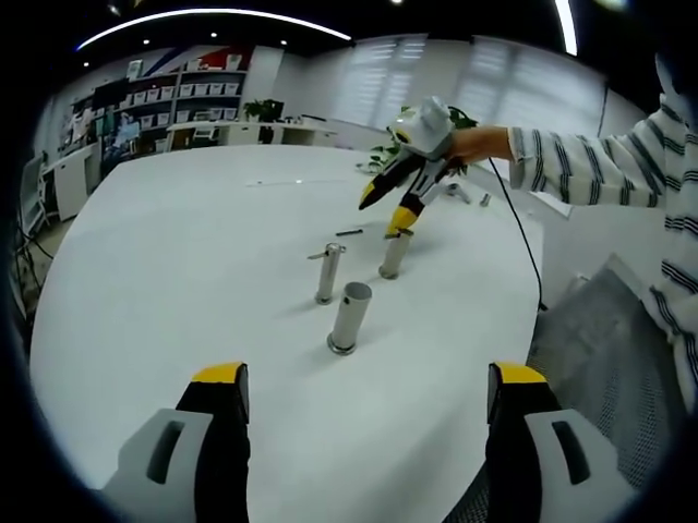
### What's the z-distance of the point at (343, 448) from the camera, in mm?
119mm from the camera.

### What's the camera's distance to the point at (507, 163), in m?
I'd estimate 1.896m.

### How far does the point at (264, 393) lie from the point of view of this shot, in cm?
Around 13.5cm.

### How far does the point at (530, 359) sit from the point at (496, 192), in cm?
That's roughly 235.5cm.

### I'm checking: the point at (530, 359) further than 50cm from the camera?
No.

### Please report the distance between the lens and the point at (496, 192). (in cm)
208.0cm or so.

